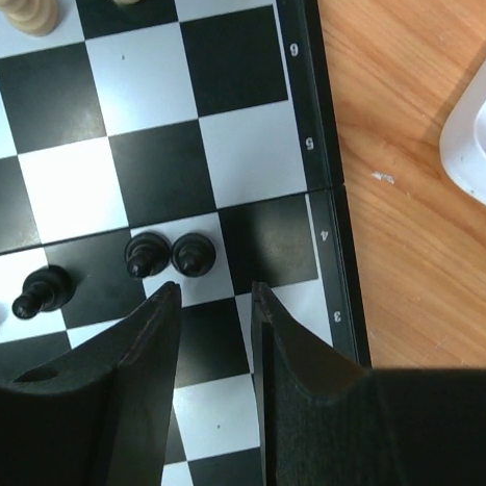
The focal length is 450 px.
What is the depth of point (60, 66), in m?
0.15
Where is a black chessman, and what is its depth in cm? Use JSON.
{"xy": [48, 285], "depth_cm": 15.2}
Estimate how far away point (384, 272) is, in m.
0.18
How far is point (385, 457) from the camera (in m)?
0.03
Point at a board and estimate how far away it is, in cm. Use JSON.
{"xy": [24, 148], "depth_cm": 15.1}
